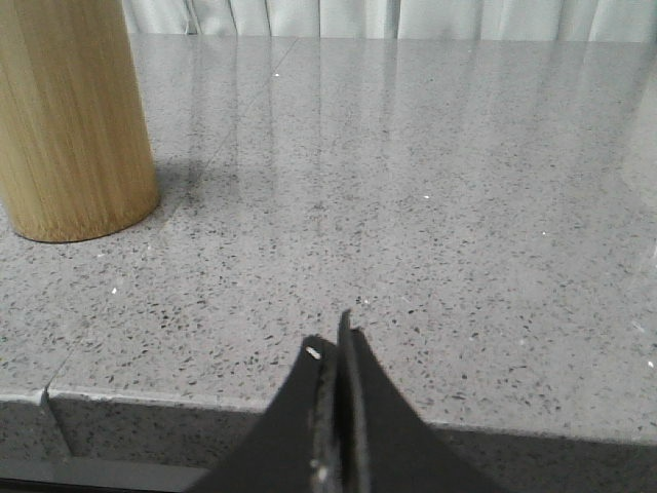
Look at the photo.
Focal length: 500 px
From where this photo was taken, how far away is the bamboo holder at (70, 117) in inches? The bamboo holder at (70, 117) has a depth from the camera of 9.4 in.
Give me the depth of the point at (77, 51). Use inches. The scene depth at the point at (77, 51) is 9.0 in.
Tell me which of the point at (40, 390) and the point at (380, 171) sits nearer to the lens. For the point at (40, 390) versus the point at (380, 171), closer to the camera is the point at (40, 390).
Is it the case that the point at (80, 187) lies farther from the camera than the point at (294, 205)? Yes or no? no
